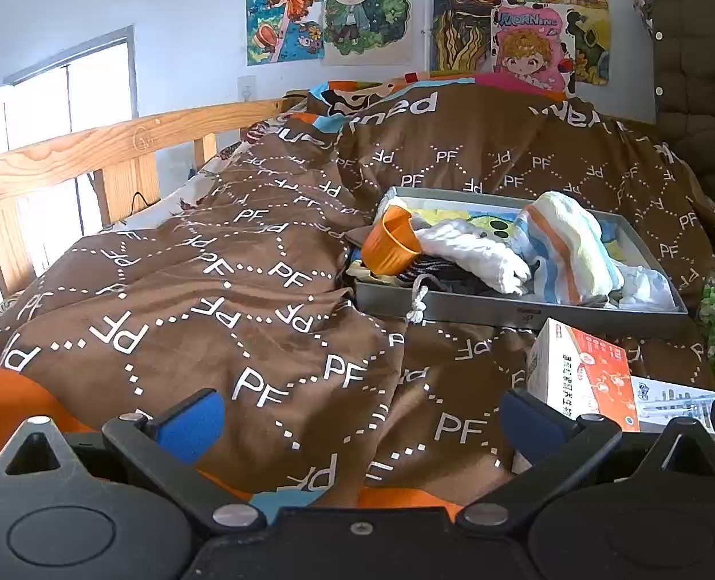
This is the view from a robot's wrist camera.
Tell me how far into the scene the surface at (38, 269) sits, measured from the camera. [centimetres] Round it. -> approx. 38 centimetres
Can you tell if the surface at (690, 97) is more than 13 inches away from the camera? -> yes
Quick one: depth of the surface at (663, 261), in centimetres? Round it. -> approx. 50 centimetres
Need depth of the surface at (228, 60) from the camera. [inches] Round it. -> approx. 48 inches
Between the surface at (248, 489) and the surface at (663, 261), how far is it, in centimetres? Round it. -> approx. 60 centimetres
